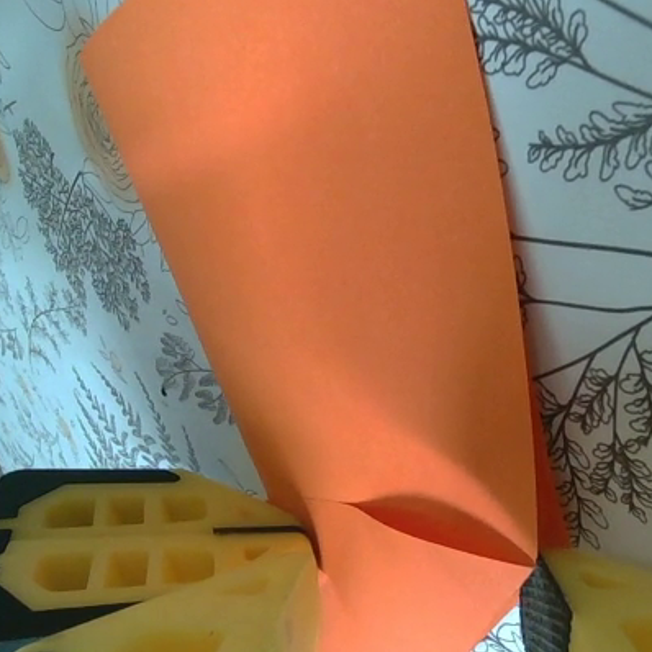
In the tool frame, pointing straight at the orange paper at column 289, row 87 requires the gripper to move up.
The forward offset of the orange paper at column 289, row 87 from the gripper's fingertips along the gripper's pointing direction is 3.2 cm.
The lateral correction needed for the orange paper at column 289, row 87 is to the left.
